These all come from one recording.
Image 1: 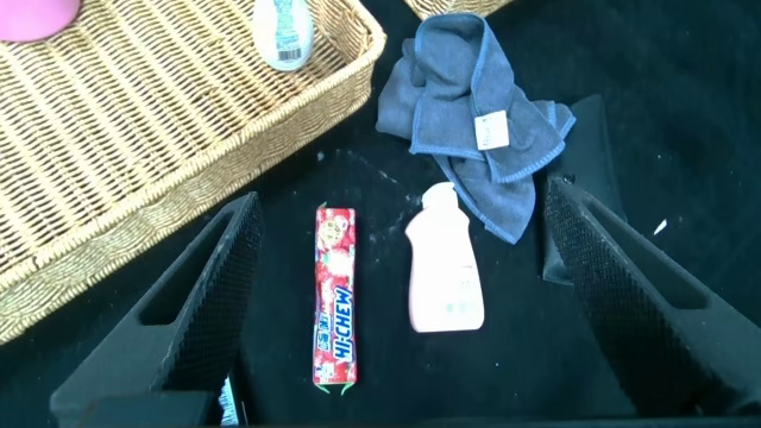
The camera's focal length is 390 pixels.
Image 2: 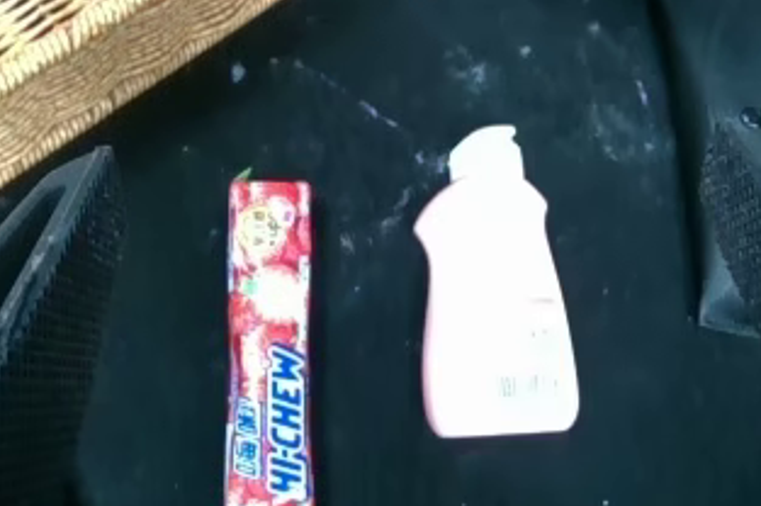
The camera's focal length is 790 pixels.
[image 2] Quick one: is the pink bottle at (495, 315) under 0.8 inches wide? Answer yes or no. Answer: no
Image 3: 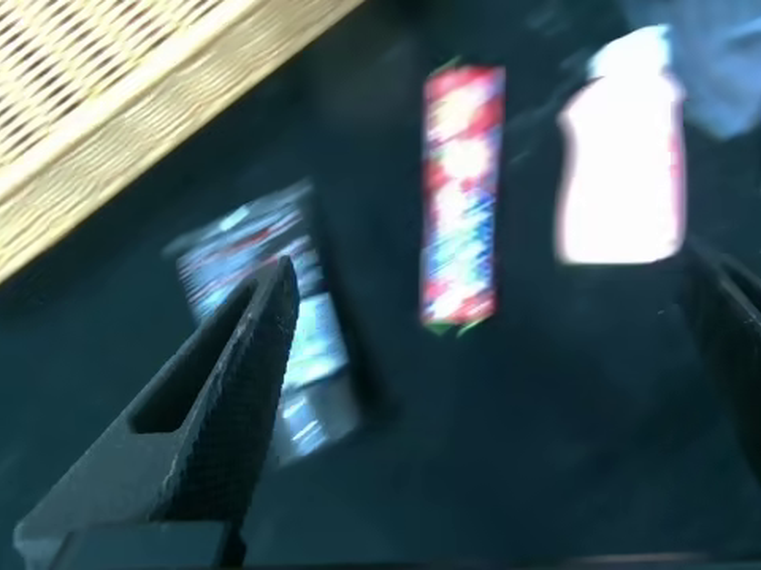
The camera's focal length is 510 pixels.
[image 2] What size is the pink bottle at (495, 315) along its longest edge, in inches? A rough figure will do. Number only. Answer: 4
